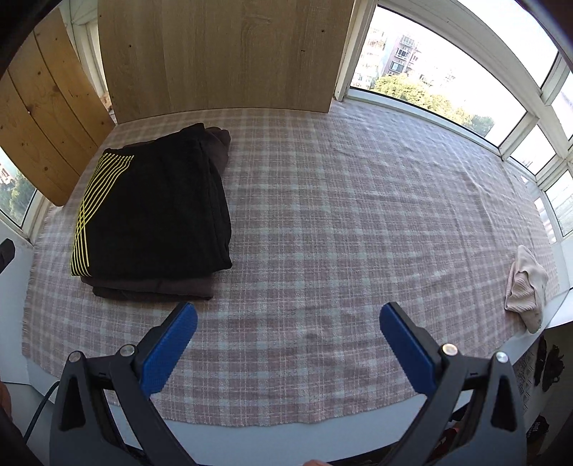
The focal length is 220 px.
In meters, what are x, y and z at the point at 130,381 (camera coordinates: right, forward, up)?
(-0.051, 0.046, -0.046)

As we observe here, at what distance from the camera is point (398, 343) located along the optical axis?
0.084 meters

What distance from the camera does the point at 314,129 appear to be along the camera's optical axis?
430 mm

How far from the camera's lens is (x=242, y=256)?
0.290 metres

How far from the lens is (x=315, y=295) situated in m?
0.280

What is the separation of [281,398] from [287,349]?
6.5cm

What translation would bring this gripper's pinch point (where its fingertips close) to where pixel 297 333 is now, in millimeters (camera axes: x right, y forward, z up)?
(11, 126, -80)

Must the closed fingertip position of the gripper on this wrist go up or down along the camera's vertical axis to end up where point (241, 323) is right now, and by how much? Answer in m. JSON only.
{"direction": "down", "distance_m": 0.066}

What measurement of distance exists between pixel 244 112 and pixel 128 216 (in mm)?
347

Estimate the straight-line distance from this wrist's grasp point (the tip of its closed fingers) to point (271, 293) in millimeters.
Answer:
150

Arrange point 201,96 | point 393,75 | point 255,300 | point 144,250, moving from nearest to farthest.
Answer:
1. point 144,250
2. point 255,300
3. point 201,96
4. point 393,75

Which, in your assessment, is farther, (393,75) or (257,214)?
(393,75)

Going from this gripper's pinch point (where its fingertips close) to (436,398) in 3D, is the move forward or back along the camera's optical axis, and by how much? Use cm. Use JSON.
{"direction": "back", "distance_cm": 8.8}

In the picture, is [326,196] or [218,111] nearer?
[326,196]

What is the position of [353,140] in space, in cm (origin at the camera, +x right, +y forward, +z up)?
(14.3, 43.4, 21.6)

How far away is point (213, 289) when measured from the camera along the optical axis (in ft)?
0.869

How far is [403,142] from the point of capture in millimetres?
469

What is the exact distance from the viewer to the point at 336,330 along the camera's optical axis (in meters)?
0.263

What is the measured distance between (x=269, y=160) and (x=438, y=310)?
1.284ft

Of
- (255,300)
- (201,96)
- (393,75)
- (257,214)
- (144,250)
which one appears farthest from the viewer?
(393,75)

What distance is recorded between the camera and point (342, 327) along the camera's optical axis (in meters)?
0.266

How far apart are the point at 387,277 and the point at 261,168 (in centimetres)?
26.9

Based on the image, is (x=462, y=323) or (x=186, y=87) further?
(x=186, y=87)

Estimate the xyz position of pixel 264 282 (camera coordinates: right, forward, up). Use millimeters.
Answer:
(-31, 279, -55)

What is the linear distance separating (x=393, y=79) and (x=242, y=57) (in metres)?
0.452

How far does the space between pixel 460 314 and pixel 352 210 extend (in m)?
0.285

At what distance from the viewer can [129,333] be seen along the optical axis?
0.720 feet
